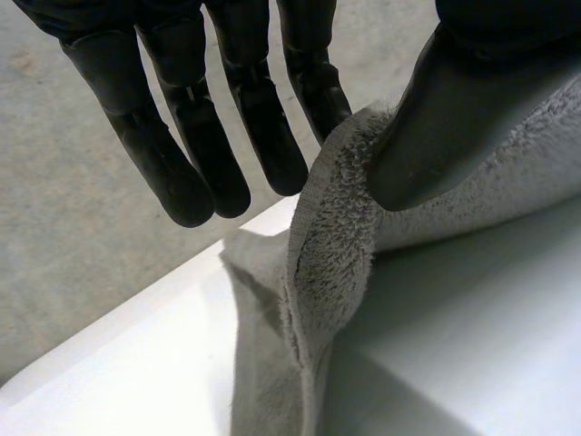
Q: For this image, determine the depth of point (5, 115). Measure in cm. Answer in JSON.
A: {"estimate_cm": 54.4}
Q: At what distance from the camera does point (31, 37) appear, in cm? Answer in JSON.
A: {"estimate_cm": 54.8}
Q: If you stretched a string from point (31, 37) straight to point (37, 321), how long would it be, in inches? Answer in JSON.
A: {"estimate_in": 17.8}
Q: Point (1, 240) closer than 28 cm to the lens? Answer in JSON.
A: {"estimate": false}
